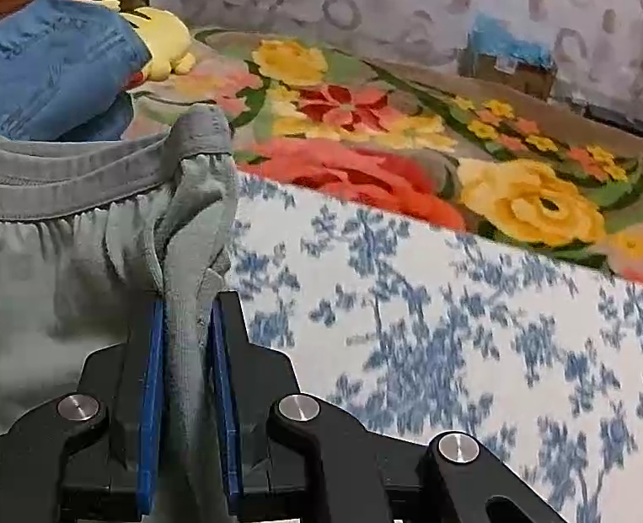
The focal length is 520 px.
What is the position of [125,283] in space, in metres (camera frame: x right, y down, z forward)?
(-0.051, 0.006, 0.133)

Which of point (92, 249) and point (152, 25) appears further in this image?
point (152, 25)

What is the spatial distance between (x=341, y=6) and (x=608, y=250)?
1508 mm

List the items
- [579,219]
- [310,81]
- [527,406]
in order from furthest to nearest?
[310,81] → [579,219] → [527,406]

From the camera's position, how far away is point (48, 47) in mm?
356

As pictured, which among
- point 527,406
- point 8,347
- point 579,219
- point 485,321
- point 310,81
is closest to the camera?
point 8,347

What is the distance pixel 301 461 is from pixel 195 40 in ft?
4.561

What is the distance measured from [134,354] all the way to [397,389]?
0.730 feet

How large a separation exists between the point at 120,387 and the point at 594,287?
380mm

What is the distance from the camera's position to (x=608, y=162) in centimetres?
110.1

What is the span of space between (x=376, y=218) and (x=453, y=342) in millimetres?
122

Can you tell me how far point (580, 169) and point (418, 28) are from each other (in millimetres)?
1096

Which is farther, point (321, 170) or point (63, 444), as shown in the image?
point (321, 170)

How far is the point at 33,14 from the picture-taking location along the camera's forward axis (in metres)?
0.381

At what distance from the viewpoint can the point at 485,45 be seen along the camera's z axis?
5.656 ft

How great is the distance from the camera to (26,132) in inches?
11.79

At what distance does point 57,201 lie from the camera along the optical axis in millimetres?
139

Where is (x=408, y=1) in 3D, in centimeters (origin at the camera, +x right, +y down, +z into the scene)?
(37.9, -96.4, 182.7)

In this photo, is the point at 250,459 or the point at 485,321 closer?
the point at 250,459

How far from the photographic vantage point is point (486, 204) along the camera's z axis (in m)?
0.915

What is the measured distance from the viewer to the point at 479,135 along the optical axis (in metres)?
1.117

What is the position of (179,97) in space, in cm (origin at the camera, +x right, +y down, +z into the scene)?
(-29.1, -34.3, 103.1)

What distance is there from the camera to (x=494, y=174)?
0.995 meters
